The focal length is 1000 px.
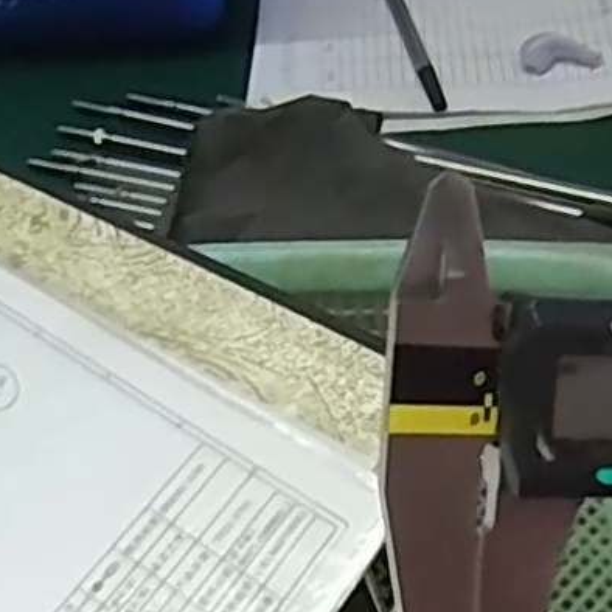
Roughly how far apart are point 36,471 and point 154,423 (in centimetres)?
3.0

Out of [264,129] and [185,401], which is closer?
[185,401]

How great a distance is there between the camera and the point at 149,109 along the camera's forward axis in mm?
460

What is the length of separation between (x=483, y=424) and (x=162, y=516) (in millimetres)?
115

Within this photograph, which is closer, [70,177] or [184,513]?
[184,513]

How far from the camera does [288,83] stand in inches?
18.14

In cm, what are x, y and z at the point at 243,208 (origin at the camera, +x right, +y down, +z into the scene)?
(-2.5, -3.8, 40.0)

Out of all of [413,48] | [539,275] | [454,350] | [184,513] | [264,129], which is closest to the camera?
[454,350]

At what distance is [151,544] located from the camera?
0.767 feet

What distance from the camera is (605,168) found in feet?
1.377

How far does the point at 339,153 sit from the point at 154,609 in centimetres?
23.0

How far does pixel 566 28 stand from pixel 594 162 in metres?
0.078

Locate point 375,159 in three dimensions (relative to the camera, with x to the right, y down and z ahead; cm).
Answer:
(2.8, -5.9, 40.3)

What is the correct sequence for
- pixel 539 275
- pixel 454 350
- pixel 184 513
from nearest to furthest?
pixel 454 350 → pixel 184 513 → pixel 539 275

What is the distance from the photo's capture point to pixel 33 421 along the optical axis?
0.843ft

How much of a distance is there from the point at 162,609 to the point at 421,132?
0.883 ft

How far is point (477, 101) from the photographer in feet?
1.454

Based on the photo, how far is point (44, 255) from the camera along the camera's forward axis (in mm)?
293

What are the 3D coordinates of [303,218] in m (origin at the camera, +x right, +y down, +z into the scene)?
(-0.001, -0.034, 0.394)

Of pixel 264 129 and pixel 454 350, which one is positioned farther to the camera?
pixel 264 129

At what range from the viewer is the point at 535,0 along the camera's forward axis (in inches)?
18.84

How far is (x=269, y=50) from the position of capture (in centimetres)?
47.8

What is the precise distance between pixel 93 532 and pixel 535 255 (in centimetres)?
14.4
